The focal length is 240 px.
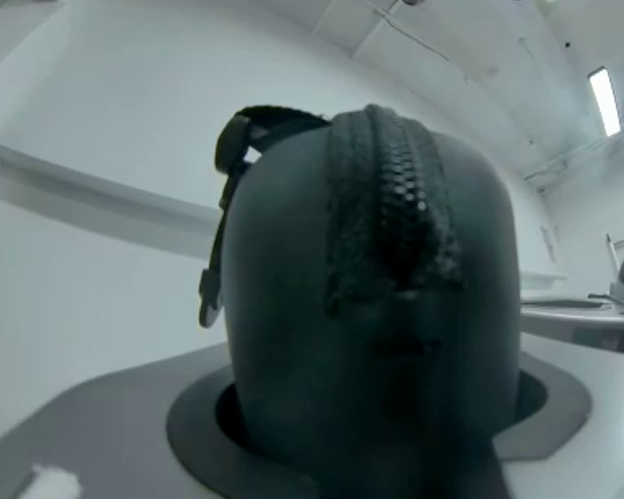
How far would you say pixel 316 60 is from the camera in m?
1.454

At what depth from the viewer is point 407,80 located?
1.763m

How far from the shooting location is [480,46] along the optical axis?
1.278 m

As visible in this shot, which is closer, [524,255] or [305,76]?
[305,76]

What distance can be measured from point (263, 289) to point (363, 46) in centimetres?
225.7

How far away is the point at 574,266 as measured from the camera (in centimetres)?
223.1

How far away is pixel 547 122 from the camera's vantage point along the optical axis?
167.5cm

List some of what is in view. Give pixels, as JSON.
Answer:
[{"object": "small strap", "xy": [230, 174]}]

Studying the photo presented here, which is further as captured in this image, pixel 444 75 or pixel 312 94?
pixel 444 75

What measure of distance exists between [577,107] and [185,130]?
11.727 feet

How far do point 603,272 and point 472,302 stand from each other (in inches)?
164.53

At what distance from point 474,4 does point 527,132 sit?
1682 mm

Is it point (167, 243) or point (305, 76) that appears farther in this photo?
point (305, 76)

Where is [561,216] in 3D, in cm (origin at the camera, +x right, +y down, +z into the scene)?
(367.9, -38.2, 241.9)

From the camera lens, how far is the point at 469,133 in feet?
6.932

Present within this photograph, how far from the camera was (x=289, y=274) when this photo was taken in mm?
67

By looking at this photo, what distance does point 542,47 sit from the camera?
3.438ft

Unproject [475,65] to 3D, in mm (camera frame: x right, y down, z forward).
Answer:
(1352, -1627, 1444)
